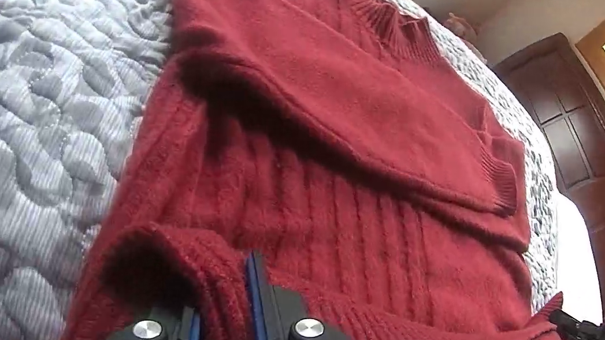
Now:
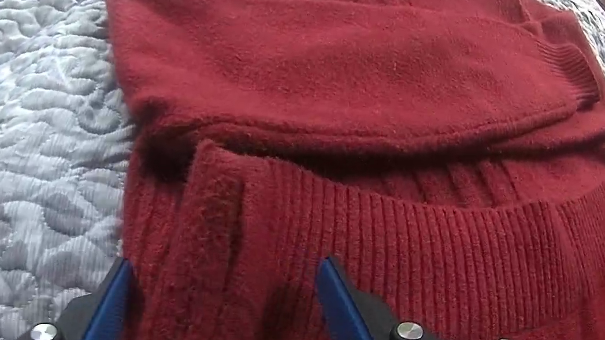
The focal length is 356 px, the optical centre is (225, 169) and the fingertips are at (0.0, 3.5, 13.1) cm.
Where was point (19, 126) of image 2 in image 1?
out of view
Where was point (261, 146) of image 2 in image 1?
[272, 100]
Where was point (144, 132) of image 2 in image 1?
[191, 50]
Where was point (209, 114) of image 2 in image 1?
[249, 59]
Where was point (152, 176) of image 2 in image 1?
[182, 85]
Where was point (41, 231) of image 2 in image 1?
[77, 79]
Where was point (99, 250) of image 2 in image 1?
[120, 116]
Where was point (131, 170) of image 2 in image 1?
[165, 73]
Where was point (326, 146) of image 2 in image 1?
[311, 125]
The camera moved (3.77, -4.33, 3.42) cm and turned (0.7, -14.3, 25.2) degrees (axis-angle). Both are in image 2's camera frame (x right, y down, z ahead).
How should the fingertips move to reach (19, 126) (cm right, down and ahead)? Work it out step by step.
Match in image 1: out of view, so can't triangulate
Depth by eye ≈ 17.6 cm
Right of the camera ≈ -11.7 cm
Down from the camera ≈ -2.5 cm
From the fingertips = (right, down, depth) - fingertips = (-11.7, -2.5, 17.6) - (0.0, 3.5, 13.1) = (-11.7, -6.0, 4.5) cm
Between the fingers? no
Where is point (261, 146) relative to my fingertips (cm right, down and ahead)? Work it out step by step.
Match in image 1: (272, 100)
Lens distortion: small
Without the rotation = (272, 100) rotated by (-0.7, 14.3, -25.2) degrees = (328, 67)
Shift in y = 67 - 146 = -79 px
Pixels from centre = 67 - 169 = -102 px
Depth = (focal length · move down - pixels from centre · move ahead) / shift = (356 · (-4.33) - (-102) · 3.42) / (-79) = (-1541.48 - (-348.84)) / (-79) = -1192.64 / (-79) = 15.1 cm
Right of the camera = (x - centre x) · depth / focal length = (261 - 225) · 15.1 / 356 = 1.5 cm
Down from the camera = (y - centre y) · depth / focal length = (146 - 169) · 15.1 / 356 = -1.0 cm
From the fingertips = (right, down, depth) - fingertips = (1.5, -1.0, 15.1) - (0.0, 3.5, 13.1) = (1.5, -4.5, 2.0) cm
Between the fingers? no
